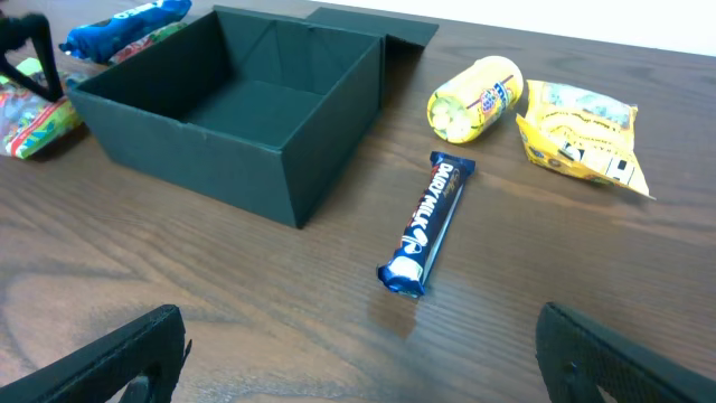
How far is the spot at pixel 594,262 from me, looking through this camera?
about 25.7cm
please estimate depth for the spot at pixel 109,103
about 26.3cm
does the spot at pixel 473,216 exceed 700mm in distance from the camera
no
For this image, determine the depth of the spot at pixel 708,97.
about 39.6cm
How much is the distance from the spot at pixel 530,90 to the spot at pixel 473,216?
about 16.6cm
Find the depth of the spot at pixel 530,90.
about 36.3cm
